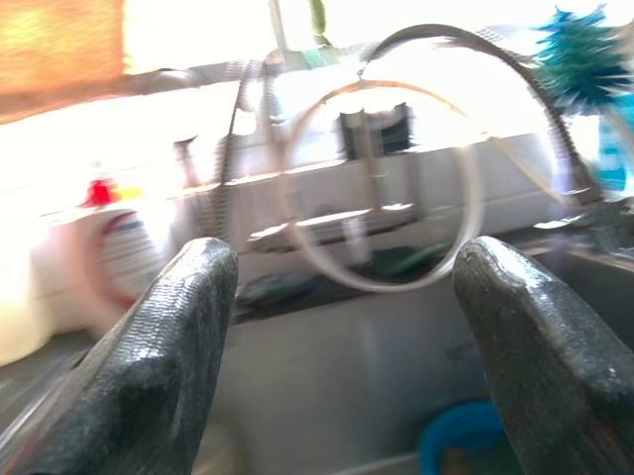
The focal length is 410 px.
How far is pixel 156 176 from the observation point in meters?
0.450

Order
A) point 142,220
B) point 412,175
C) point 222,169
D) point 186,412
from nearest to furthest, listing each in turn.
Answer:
point 186,412, point 222,169, point 142,220, point 412,175

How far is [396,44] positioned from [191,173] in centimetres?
25.6

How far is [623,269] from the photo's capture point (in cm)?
37.4

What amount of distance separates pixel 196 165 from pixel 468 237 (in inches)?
12.65

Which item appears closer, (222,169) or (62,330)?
(222,169)

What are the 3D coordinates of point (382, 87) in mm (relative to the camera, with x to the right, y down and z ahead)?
(65, -155, 406)

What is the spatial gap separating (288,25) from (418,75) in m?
0.143

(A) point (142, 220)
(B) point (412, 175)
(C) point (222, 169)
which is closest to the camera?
(C) point (222, 169)

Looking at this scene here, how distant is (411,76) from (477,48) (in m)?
0.098

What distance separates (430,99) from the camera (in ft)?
1.382

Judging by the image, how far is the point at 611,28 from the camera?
30.3 cm

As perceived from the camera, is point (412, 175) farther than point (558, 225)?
Yes

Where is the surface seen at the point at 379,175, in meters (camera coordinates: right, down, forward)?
(0.065, -0.067, 0.429)

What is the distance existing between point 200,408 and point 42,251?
0.451 metres

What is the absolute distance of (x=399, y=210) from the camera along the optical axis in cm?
43.6

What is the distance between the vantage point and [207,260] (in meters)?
0.084

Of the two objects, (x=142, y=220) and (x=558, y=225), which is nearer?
(x=558, y=225)

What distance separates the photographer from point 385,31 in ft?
1.251

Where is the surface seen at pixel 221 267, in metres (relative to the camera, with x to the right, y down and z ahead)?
(-0.022, 0.007, 0.088)

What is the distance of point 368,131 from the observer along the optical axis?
42.3cm

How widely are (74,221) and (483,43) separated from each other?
1.306 ft

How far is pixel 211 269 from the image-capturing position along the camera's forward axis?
3.23 inches
